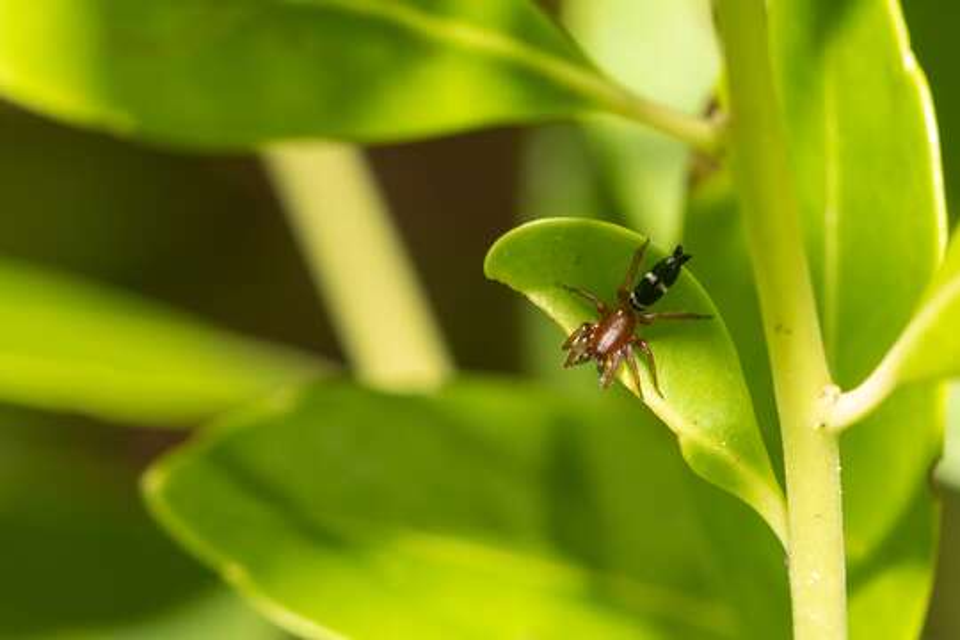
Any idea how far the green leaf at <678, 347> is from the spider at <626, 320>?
roughly 5 mm

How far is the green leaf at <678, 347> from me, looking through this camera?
roughly 102 mm

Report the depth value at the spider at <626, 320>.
roughly 107 mm

